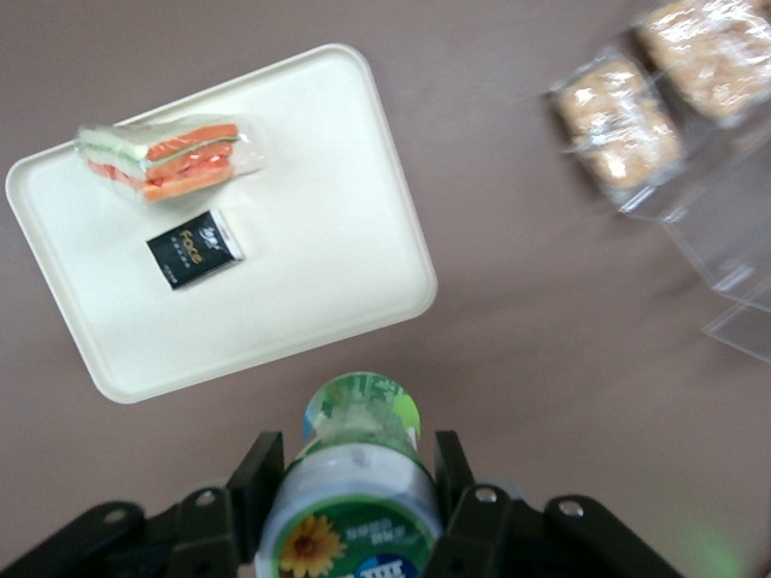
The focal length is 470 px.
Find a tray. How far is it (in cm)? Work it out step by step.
Pixel: (335, 267)
Opposite edges: (51, 287), (400, 170)
Size in the image = √((400 − 51)² + (287 − 170)²) = 368 px
Real size ≈ 37.9 cm
Distance = focal length × real size / size in the image = 470 × 37.9 / 368 = 48.4 cm
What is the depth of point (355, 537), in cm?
12.4
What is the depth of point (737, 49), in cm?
37.0
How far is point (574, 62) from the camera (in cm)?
41.9
